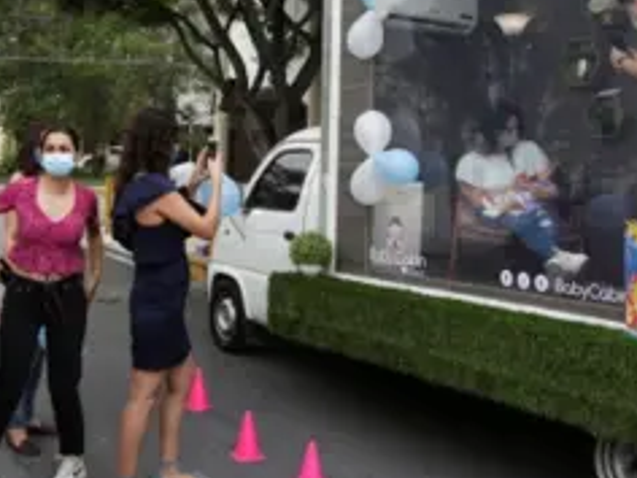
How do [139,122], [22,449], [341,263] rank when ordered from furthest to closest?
[341,263] → [22,449] → [139,122]

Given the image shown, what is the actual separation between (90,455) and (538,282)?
2355 mm

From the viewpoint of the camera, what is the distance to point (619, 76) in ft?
15.2

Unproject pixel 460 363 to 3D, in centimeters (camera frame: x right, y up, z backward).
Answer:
(64, -57, -492)

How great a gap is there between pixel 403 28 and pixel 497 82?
0.72 meters

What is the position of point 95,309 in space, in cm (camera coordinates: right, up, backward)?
(-216, -68, -980)

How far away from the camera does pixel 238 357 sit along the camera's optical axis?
780cm

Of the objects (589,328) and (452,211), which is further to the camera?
(452,211)

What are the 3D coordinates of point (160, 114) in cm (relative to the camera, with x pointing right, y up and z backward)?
(-67, 53, -429)

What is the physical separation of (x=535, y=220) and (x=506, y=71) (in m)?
0.80

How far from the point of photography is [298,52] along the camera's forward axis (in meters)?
13.4

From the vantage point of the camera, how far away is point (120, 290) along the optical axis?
11.3 metres

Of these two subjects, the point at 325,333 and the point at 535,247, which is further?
the point at 325,333

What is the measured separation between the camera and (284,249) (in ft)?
23.5

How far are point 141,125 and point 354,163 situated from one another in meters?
1.97

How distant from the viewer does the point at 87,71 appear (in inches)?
1485

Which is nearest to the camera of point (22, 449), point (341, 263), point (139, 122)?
point (139, 122)

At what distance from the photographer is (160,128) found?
4.32m

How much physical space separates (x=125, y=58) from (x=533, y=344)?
1399 inches

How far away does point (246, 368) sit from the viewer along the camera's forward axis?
7.43 metres

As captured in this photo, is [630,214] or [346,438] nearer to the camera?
[630,214]

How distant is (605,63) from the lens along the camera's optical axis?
471 centimetres

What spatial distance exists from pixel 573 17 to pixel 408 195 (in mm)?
1315
